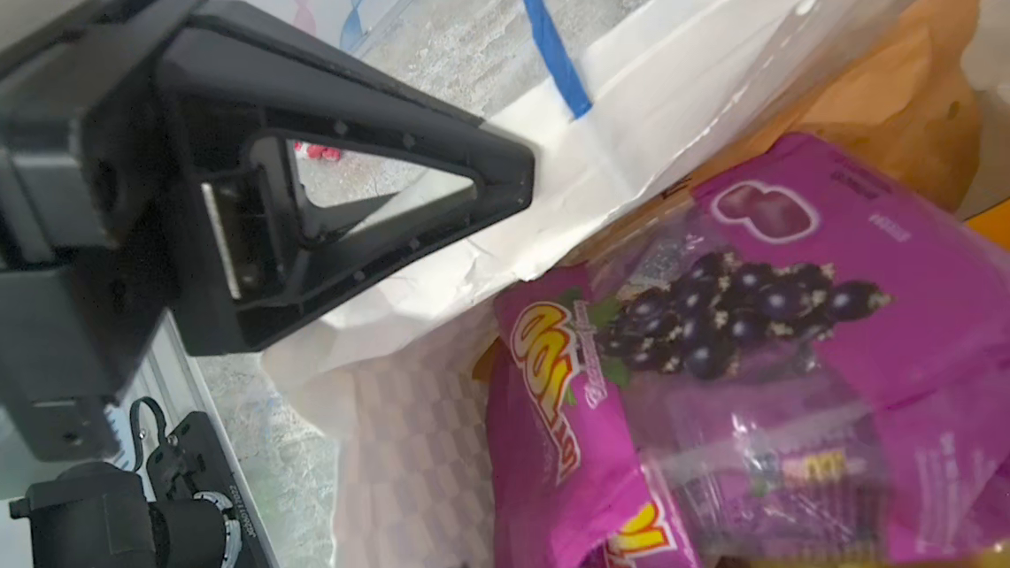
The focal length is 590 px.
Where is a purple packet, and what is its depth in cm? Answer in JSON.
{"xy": [880, 398], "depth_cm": 13.6}
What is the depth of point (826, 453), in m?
0.14
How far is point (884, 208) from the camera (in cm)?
17.0
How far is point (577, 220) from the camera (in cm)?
16.1
